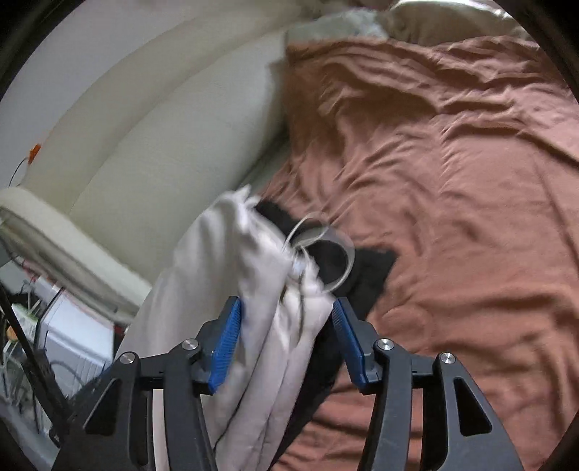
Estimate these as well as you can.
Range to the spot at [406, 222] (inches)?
The depth is 10.9 inches.
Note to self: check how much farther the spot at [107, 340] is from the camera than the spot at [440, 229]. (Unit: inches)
That's about 6.2 inches.
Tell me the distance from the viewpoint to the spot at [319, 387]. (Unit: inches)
7.3 inches from the camera.
